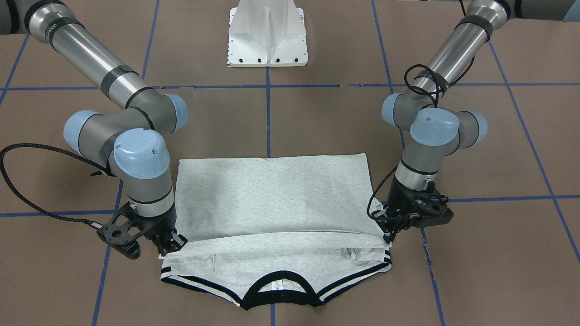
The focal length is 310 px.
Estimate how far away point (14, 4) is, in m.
0.608
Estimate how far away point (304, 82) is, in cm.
101.3
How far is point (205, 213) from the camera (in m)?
0.798
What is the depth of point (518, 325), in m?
0.743
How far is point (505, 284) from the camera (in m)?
0.779
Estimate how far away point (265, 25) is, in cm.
94.7
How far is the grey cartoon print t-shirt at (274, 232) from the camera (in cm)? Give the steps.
Actual span ≈ 38.5 cm
Endpoints: (271, 156), (278, 307)
Span in the image = √((278 − 271)² + (307 − 156)²) = 151 px
Depth = focal length × actual span ÷ span in the image = 310 × 38.5 ÷ 151 = 79.0 cm
